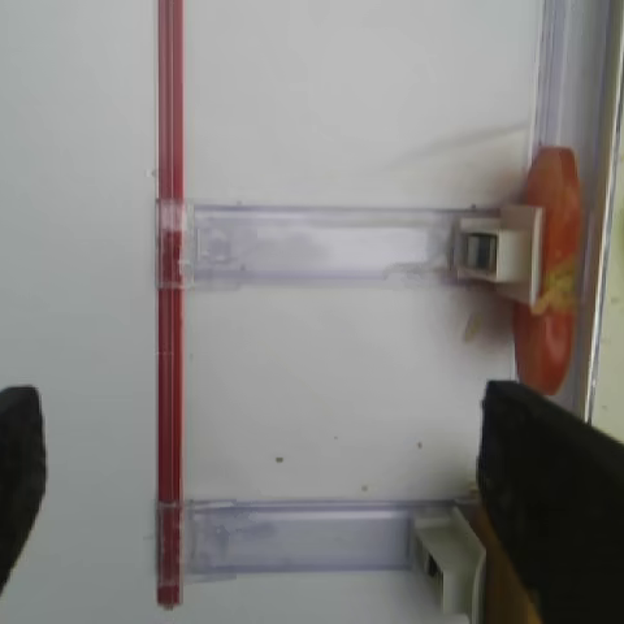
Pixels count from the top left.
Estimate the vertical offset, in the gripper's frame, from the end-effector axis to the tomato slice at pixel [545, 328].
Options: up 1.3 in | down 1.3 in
down 1.3 in
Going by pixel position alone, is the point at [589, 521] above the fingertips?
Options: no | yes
no
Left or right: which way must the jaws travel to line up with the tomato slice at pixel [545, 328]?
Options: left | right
right
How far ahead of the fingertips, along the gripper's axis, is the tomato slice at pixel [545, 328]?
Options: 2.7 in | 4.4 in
4.4 in
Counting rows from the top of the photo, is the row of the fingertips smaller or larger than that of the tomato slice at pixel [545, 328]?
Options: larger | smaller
larger
